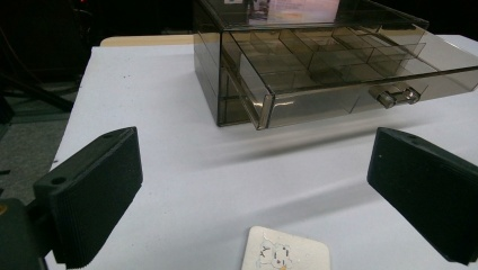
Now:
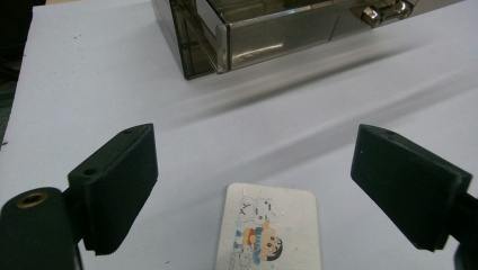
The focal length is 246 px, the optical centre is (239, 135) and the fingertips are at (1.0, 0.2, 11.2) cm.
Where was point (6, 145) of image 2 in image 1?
[56, 163]
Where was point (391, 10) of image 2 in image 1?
[402, 96]
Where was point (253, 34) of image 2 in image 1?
[290, 103]
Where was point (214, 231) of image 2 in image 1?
[235, 268]
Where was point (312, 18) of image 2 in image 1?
[338, 95]
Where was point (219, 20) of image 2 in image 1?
[266, 90]
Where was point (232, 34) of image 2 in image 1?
[275, 102]
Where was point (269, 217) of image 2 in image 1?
[286, 262]
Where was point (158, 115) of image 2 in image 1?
[190, 155]
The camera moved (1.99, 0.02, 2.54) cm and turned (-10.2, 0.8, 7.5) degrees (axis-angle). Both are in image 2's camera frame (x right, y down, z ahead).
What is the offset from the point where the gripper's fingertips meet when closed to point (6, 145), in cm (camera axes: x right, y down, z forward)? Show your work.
In image 1: (56, 163)
Lens distortion: small
Without the rotation = (56, 163) rotated by (10.2, -0.8, -7.5) degrees = (55, 143)
Shift in x = 55 - 6 = 49 px
Pixels from centre = 55 - 239 = -184 px
Depth = (focal length · move right - pixels from centre · move ahead) / shift = (246 · 1.99 - (-184) · 2.54) / 49 = (489.54 - (-467.36)) / 49 = 956.9 / 49 = 19.5 cm
Right of the camera ≈ -18.7 cm
Down from the camera ≈ 0.8 cm
From the fingertips = (right, down, depth) - fingertips = (-18.7, 0.8, 19.5) - (1.0, 0.2, 11.2) = (-19.7, 0.6, 8.3) cm
Between the fingers? no
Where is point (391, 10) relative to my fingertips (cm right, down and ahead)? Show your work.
In image 1: (402, 96)
Lens distortion: small
Without the rotation = (402, 96) rotated by (10.2, -0.8, -7.5) degrees = (396, 28)
Shift in y = 28 - 10 = 18 px
Pixels from centre = 28 - 135 = -107 px
Depth = (focal length · move down - pixels from centre · move ahead) / shift = (246 · 0.02 - (-107) · 2.54) / 18 = (4.92 - (-271.78)) / 18 = 276.7 / 18 = 15.4 cm
Right of the camera ≈ 9.7 cm
Down from the camera ≈ -7.9 cm
From the fingertips = (right, down, depth) - fingertips = (9.7, -7.9, 15.4) - (1.0, 0.2, 11.2) = (8.7, -8.1, 4.2) cm
Between the fingers? no
